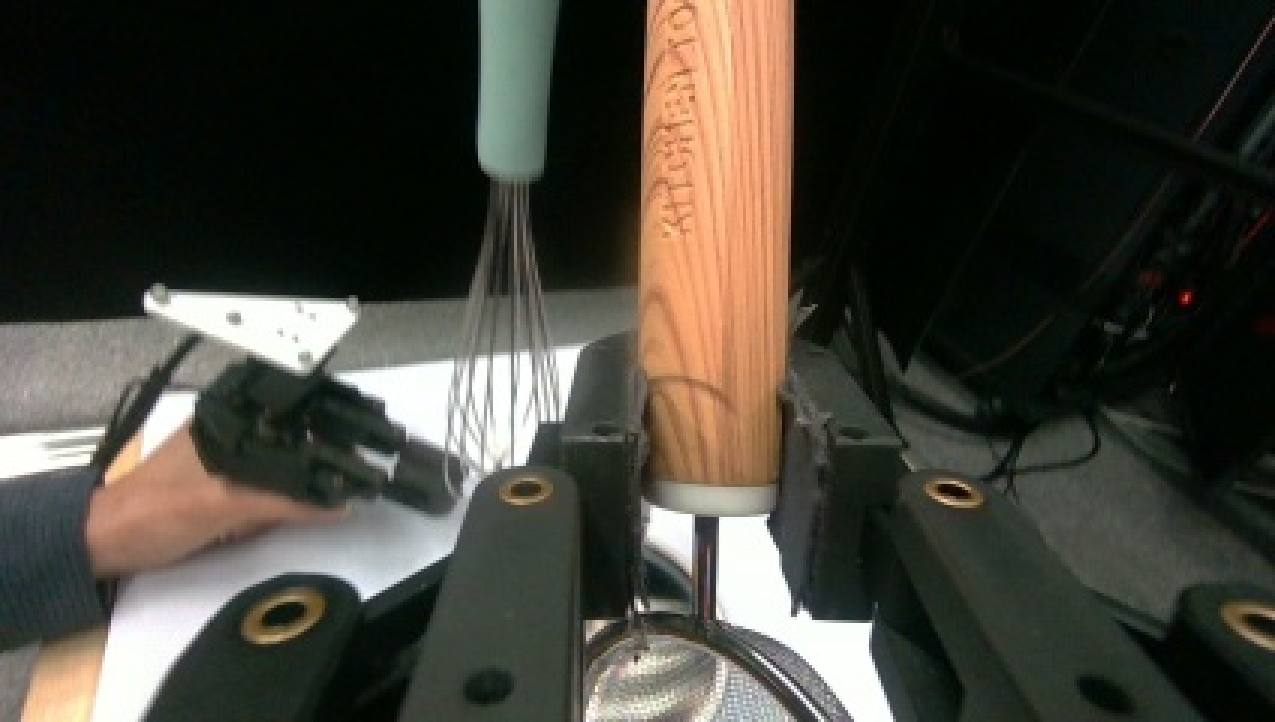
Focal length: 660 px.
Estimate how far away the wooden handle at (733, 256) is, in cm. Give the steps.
Physical span: about 2.0 cm
Edges: (643, 255), (787, 258)
Span in the image = sqrt((787 - 643)^2 + (258 - 255)^2) = 144 px
Depth = focal length * physical span / span in the image = 660 * 2.0 / 144 = 9.2 cm
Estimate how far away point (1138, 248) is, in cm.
125.3
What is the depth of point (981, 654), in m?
0.05
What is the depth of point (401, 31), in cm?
104.8
